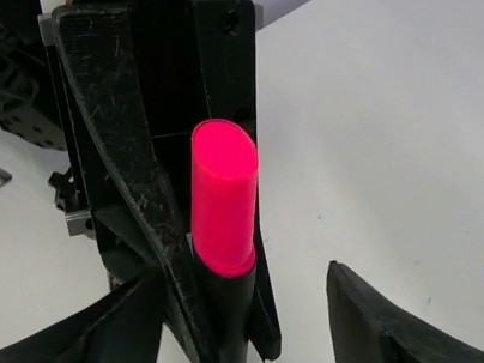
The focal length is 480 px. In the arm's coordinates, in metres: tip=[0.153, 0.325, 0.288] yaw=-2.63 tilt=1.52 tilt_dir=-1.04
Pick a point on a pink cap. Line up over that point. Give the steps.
Pink cap: pixel (224, 152)
Going straight down, the gripper lands at: (245, 274)
Error right in the picture: about 0.015 m (as if seen from straight overhead; perspective puts the point's pixel left of the landing spot)
Error up in the picture: about 0.004 m
Picture right, in the arm's axes = (cos(yaw), sin(yaw)) = (cos(-2.63), sin(-2.63)) = (-0.872, -0.490)
Picture up, in the arm's axes = (-sin(yaw), cos(yaw)) = (0.490, -0.872)
Move = error right * picture right + error up * picture up = 0.015 * (-0.872, -0.490) + 0.004 * (0.490, -0.872) = (-0.011, -0.011) m
New position = tip + move = (0.153, 0.325) + (-0.011, -0.011) = (0.142, 0.314) m
Distance to move = sqrt((-0.011)^2 + (-0.011)^2) = 0.016 m
Lined up before moving (within 0.02 m)? 0.016 < 0.02, so yes
